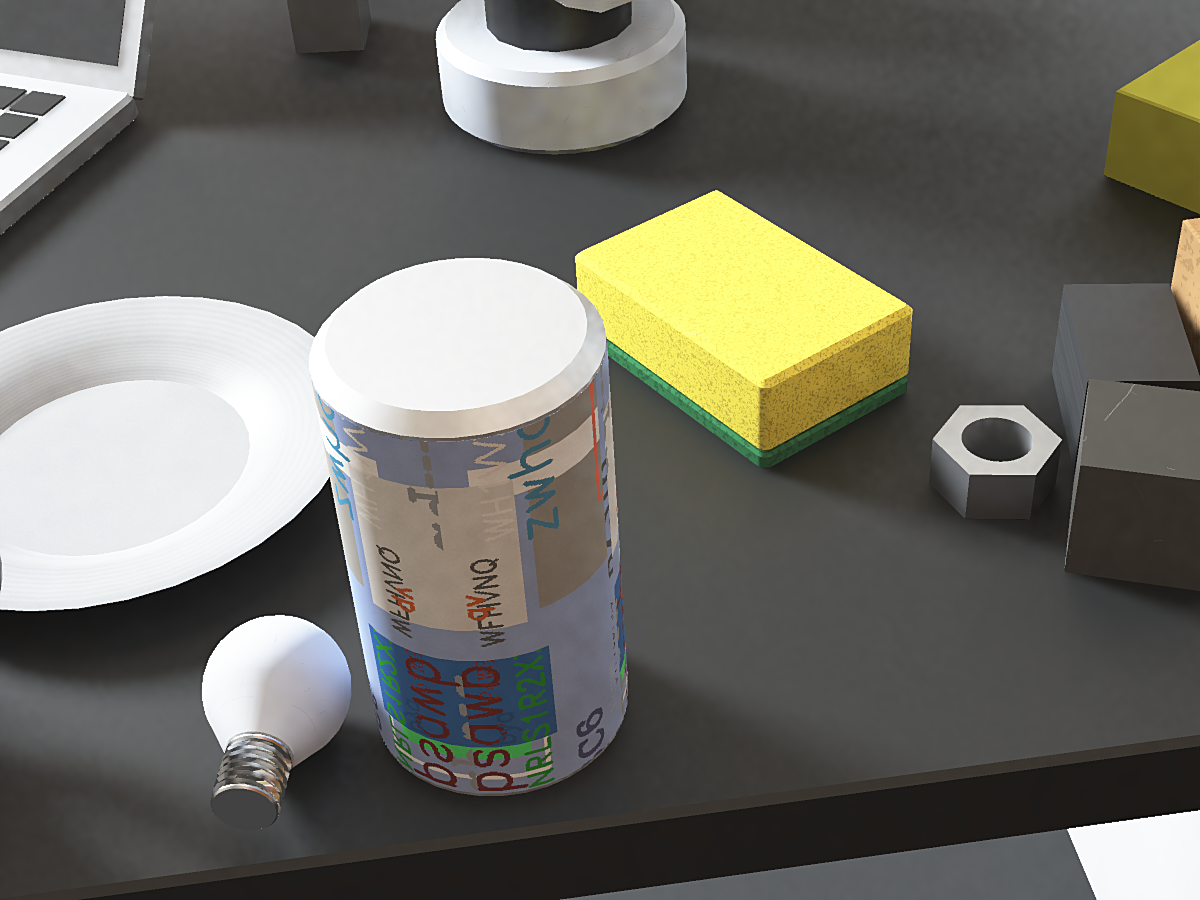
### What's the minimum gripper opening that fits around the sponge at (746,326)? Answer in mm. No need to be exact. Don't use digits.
sixty-eight millimetres

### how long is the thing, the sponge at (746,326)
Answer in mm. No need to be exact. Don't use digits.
one hundred millimetres

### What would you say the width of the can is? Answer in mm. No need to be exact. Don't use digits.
sixty-four millimetres

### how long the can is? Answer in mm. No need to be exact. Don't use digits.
one hundred thirty-three millimetres

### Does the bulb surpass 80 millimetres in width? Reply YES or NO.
NO

